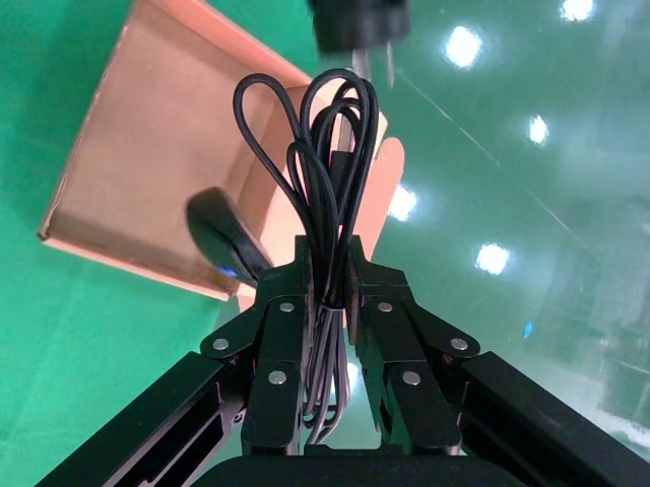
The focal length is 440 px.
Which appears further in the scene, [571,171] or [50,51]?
[571,171]

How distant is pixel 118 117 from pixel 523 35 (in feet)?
2.196

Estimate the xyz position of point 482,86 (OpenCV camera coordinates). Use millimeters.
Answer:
(244, -243, 699)

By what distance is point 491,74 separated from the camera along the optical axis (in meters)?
0.707

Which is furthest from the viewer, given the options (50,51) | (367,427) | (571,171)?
(571,171)

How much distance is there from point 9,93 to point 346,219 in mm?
330

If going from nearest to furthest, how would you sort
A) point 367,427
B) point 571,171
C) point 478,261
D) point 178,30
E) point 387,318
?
point 387,318
point 178,30
point 367,427
point 478,261
point 571,171

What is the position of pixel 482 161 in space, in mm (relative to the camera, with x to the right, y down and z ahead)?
(253, -131, 725)

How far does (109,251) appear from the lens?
1.271 feet

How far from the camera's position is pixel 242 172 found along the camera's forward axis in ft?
1.521

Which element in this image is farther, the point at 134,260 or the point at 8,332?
the point at 134,260

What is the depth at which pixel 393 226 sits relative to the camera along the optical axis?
2.026ft

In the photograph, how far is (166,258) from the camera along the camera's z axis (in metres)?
0.424

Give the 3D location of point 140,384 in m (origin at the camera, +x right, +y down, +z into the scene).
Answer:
(-0.181, 0.138, 0.423)

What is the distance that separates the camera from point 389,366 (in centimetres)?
9.4

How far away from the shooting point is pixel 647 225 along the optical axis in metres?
1.239

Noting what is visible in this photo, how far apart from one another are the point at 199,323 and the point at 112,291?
0.311ft

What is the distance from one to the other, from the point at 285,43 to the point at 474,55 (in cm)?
34.1

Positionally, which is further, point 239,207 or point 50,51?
point 239,207

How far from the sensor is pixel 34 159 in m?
0.346

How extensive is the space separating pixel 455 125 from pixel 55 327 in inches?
22.78

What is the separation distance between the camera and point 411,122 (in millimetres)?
612

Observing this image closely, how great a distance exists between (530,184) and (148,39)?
694 mm
